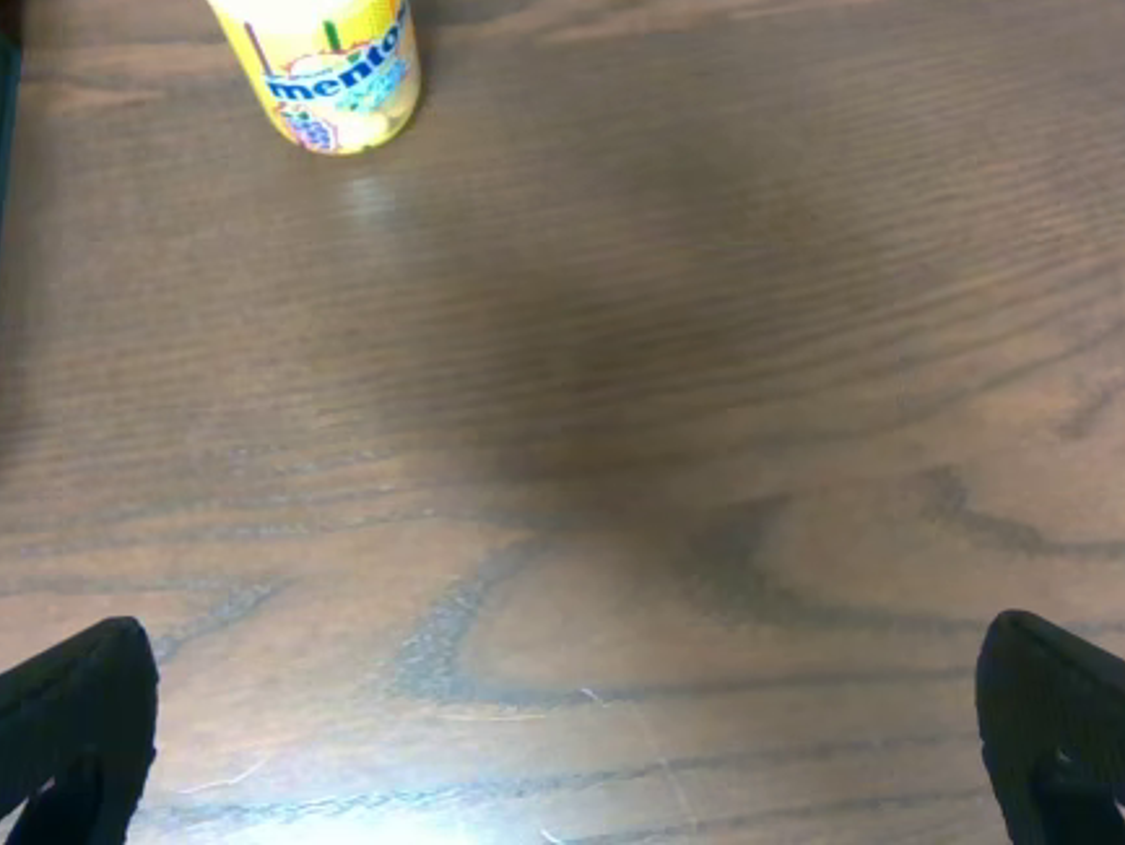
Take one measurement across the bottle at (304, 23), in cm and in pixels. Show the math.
Real size ≈ 5.3 cm
Edge pixels: (229, 38), (410, 3)
Apparent size = sqrt((410 - 229)^2 + (38 - 3)^2) = 184 px
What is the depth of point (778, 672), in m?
0.254
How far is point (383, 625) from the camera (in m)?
0.255
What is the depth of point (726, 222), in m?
0.295
